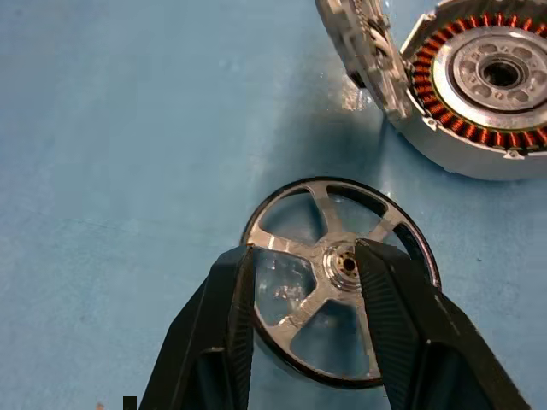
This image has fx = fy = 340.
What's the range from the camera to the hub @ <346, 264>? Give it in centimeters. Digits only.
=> 13.5
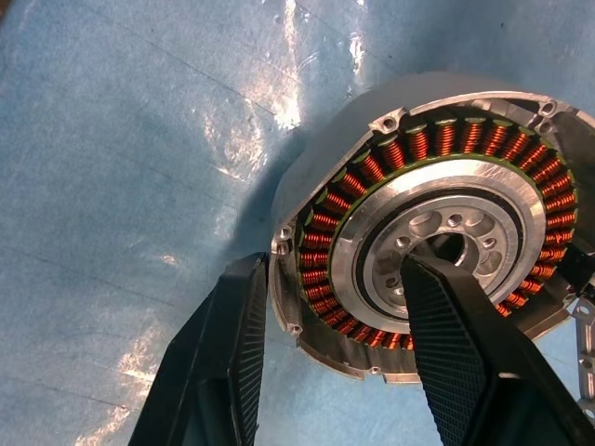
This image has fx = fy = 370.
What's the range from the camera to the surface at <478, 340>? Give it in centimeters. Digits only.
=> 6.4
